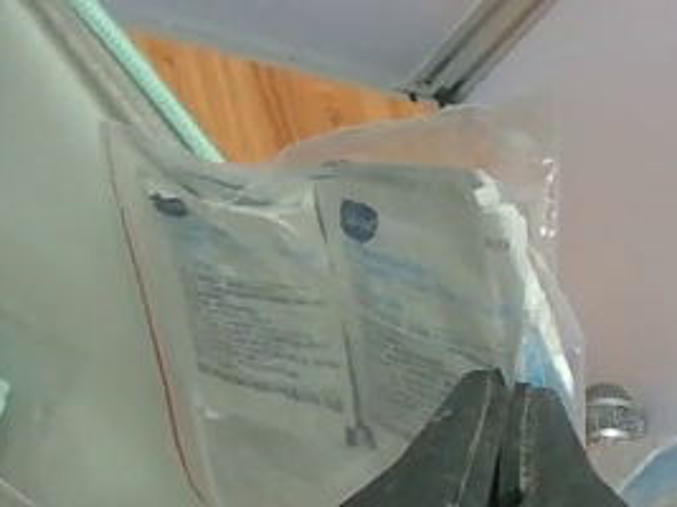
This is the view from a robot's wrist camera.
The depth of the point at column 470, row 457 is 111 millimeters.
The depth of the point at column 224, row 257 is 195 millimeters.
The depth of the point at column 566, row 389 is 144 millimeters.
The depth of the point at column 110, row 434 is 270 millimeters.
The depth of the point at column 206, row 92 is 722 millimeters.
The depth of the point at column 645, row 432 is 668 millimeters.
